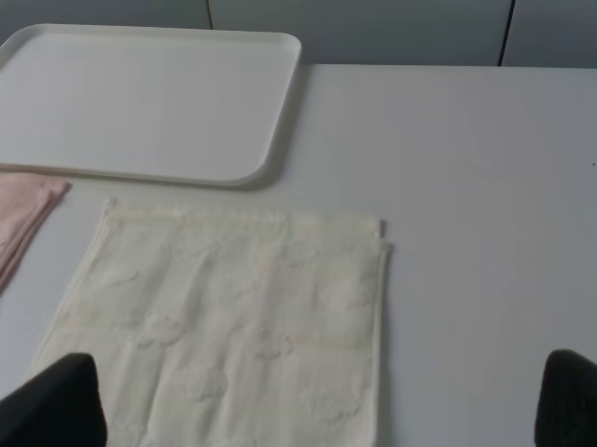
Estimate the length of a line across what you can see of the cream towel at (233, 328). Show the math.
Real size ≈ 24.3 cm
Opposite edges: (54, 318), (381, 338)
Size in the image = √((381 - 54)² + (338 - 318)²) = 328 px
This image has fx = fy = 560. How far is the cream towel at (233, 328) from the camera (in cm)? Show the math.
Depth = focal length × real size / size in the image = 560 × 24.3 / 328 = 41.5 cm
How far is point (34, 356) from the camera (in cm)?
40.8
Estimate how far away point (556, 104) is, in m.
0.538
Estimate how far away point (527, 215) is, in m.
0.455
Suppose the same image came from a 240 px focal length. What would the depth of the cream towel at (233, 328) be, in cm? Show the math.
Depth = focal length × real size / size in the image = 240 × 24.3 / 328 = 17.8 cm
